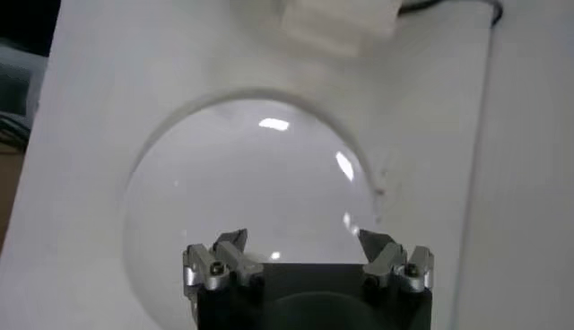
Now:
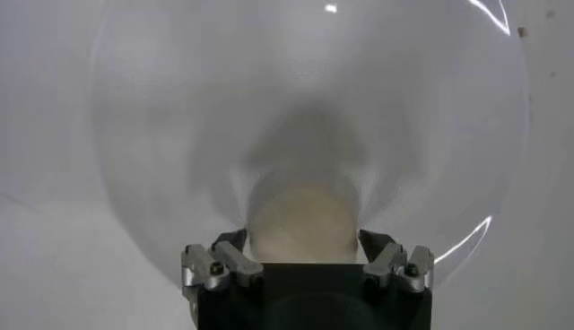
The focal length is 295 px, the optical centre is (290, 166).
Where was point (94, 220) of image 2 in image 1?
[109, 264]
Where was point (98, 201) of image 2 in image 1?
[115, 252]
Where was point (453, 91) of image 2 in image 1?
[350, 211]
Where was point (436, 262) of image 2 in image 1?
hidden
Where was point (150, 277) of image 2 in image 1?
[140, 308]
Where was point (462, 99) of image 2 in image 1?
[354, 216]
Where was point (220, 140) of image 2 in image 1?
[204, 222]
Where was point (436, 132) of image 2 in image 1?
[337, 233]
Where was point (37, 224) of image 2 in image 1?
[68, 263]
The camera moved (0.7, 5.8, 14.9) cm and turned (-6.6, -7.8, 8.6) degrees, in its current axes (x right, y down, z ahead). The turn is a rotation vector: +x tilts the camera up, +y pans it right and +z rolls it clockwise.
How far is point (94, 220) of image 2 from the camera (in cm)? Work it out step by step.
In image 1: (109, 264)
Lens distortion: small
With the camera's turn undone = (109, 264) rotated by (6.6, 7.8, -8.6) degrees = (177, 243)
Shift in x = 177 - 94 = 83 px
Pixels from centre = 177 - 290 = -113 px
Depth = (focal length * move right - pixels from centre * move ahead) / shift = (295 * 0.7 - (-113) * 14.9) / 83 = (206.5 - (-1683.7)) / 83 = 1890.2 / 83 = 22.8 cm
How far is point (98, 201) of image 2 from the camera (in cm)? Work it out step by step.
In image 1: (115, 252)
Lens distortion: small
With the camera's turn undone = (115, 252) rotated by (6.6, 7.8, -8.6) degrees = (180, 232)
Shift in x = 180 - 98 = 82 px
Pixels from centre = 180 - 290 = -110 px
Depth = (focal length * move right - pixels from centre * move ahead) / shift = (295 * 0.7 - (-110) * 14.9) / 82 = (206.5 - (-1639)) / 82 = 1845.5 / 82 = 22.5 cm
